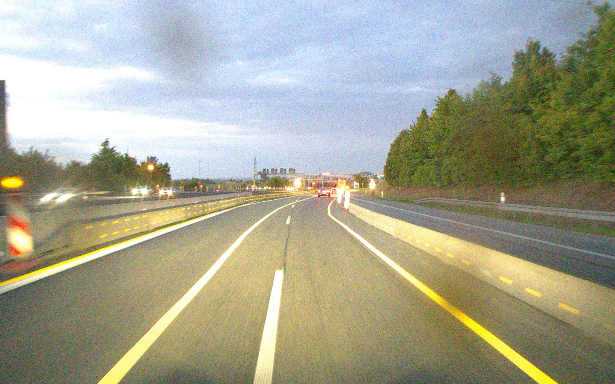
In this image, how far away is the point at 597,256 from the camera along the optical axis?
1343cm

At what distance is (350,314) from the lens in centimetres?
696

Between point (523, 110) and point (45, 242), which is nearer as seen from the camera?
point (45, 242)

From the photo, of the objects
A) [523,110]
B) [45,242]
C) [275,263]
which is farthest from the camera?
[523,110]

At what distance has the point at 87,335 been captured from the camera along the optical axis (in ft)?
19.1

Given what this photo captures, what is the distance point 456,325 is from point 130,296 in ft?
14.1

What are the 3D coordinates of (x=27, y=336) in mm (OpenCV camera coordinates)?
(-2779, 1372, 5742)

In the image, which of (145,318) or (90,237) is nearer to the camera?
(145,318)

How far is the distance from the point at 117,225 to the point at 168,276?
6360 millimetres

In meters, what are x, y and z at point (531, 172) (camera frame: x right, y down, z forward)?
(14.79, -1.22, 38.17)

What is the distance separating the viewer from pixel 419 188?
78.2 meters

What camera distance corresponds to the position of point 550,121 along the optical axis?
3563 centimetres

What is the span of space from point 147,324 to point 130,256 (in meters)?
6.11

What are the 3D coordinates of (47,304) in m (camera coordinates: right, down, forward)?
(-3.30, 1.35, 7.32)

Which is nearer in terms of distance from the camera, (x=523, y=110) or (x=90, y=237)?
(x=90, y=237)

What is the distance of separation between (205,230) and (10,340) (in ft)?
44.7

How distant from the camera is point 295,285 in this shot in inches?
354

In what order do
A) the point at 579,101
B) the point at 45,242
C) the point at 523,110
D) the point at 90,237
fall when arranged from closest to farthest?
1. the point at 45,242
2. the point at 90,237
3. the point at 579,101
4. the point at 523,110

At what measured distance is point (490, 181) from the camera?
50940 millimetres

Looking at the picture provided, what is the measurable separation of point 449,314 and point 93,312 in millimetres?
4273

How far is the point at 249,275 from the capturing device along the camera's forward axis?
32.5 ft

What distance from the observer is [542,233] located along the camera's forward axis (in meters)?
20.0

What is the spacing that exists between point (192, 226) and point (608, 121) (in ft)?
72.6
